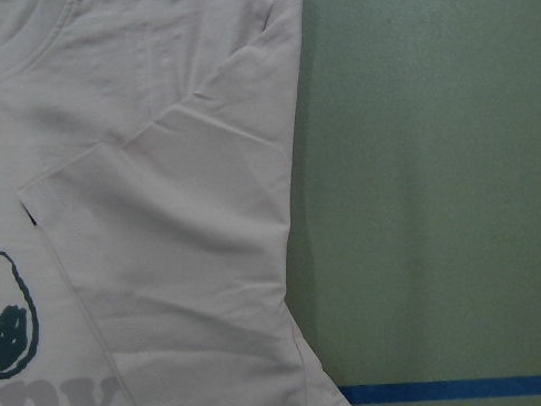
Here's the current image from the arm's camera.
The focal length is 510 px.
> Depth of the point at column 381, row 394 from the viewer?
It's 27.4 centimetres away.
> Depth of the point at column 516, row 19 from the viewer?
It's 27.7 centimetres away.
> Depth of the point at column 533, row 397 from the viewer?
It's 26.6 centimetres away.
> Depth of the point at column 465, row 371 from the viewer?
It's 27.0 centimetres away.
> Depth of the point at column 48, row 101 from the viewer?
It's 30.1 centimetres away.
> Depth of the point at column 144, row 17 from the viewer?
It's 29.8 centimetres away.
